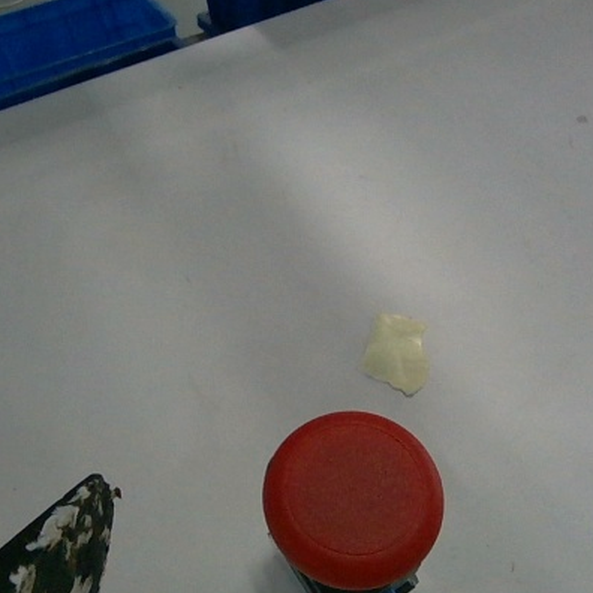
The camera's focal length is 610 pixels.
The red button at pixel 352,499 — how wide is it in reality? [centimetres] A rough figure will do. Just about 4 cm.
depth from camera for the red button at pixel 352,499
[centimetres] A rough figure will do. Depth: 12 cm.
